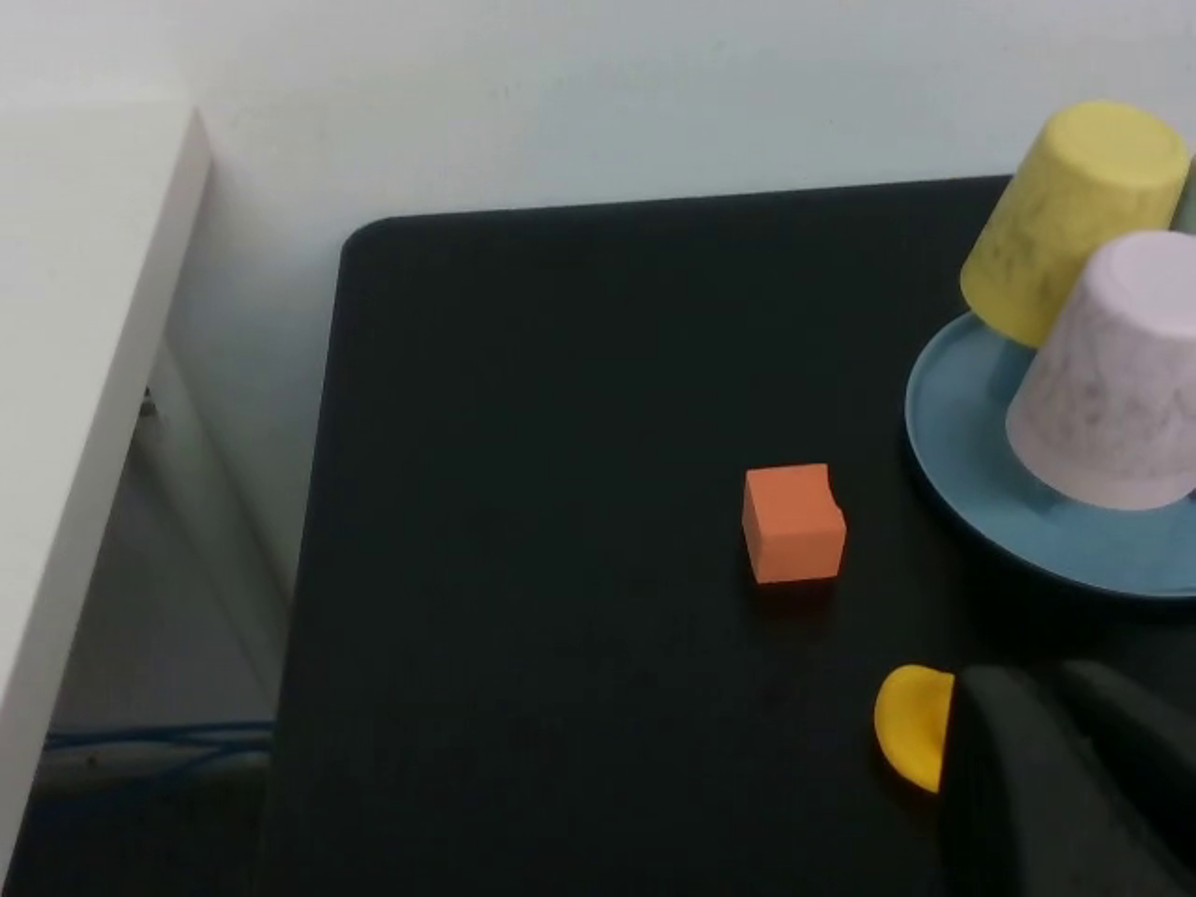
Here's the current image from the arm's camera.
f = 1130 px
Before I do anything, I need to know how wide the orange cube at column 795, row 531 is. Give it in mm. 48 mm.
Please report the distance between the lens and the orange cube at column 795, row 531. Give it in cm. 53.2 cm.
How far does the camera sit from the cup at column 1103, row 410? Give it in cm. 46.8 cm.
